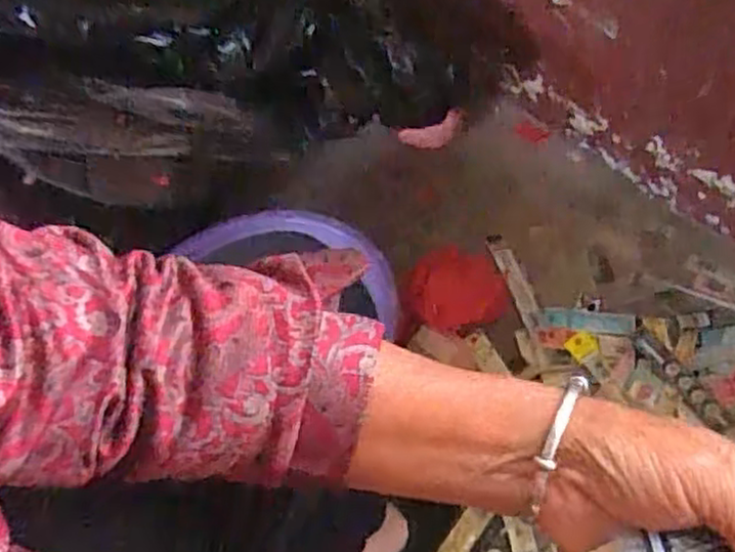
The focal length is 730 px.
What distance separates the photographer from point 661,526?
0.264 metres

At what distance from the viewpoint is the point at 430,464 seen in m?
0.302

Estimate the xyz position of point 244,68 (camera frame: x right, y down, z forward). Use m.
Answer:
(-0.128, -0.222, 0.790)

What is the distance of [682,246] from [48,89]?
2.437 feet

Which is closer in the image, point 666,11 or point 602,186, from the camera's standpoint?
point 666,11

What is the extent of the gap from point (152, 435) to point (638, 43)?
2.599 feet

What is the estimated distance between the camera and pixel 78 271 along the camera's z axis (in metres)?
0.299

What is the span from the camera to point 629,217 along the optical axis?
940 millimetres

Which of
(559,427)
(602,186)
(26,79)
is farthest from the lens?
(602,186)

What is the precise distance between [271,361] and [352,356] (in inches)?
1.27

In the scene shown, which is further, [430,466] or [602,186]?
[602,186]

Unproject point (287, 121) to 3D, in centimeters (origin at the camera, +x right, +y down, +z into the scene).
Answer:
(-8.5, -17.1, 81.5)

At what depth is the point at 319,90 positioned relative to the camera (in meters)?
0.806

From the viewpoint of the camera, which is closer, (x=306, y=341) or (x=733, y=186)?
(x=306, y=341)

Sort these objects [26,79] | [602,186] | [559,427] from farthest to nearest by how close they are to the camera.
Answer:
1. [602,186]
2. [26,79]
3. [559,427]

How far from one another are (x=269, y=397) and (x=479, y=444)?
86 mm

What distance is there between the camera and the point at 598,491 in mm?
273

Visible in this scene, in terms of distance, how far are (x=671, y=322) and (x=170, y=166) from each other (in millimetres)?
580

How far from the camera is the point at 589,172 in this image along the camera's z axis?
0.992 metres

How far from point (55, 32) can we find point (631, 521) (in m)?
0.711

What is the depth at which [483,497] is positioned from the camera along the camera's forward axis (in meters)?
0.300

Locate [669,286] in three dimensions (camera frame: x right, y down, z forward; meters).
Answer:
(0.359, 0.012, 0.832)

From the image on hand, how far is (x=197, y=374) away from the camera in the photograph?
30.3 cm
